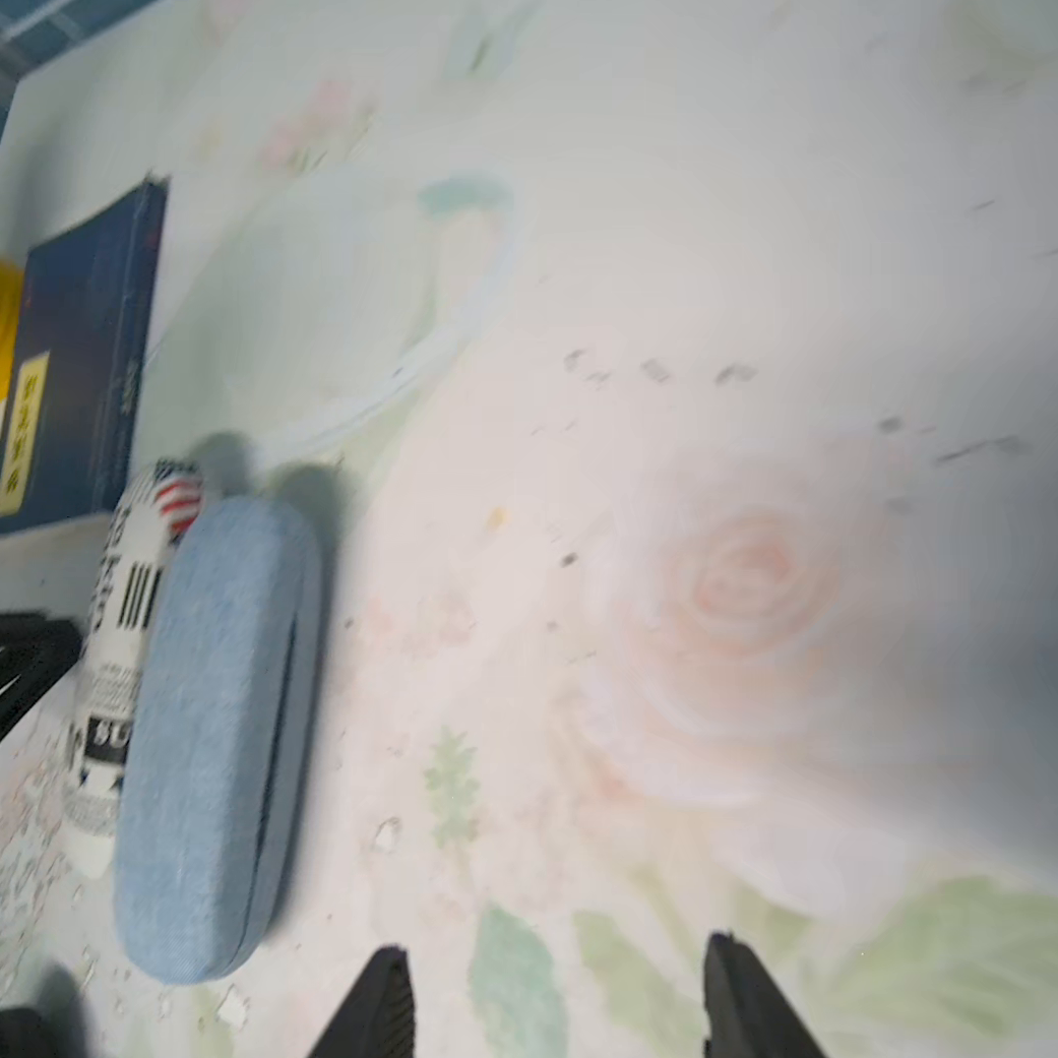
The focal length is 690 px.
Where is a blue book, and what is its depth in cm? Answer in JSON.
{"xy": [89, 269], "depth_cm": 41.1}
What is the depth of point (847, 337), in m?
0.185
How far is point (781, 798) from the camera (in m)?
0.172
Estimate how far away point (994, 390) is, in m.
0.165
